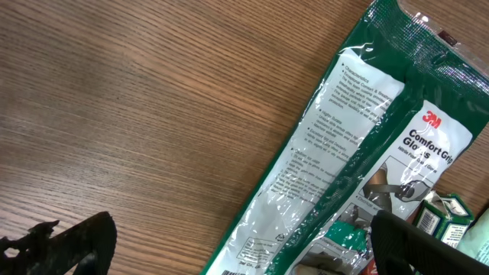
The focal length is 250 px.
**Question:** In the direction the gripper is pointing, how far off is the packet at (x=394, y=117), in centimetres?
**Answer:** 9.8 cm

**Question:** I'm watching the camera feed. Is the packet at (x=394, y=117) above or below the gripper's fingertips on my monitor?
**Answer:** Above

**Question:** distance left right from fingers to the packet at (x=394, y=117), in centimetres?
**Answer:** Right by 11.0 cm

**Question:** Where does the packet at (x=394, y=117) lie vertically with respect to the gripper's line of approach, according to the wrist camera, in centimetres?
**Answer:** Up by 0.7 cm

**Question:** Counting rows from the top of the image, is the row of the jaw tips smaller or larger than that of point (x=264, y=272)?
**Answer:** Smaller

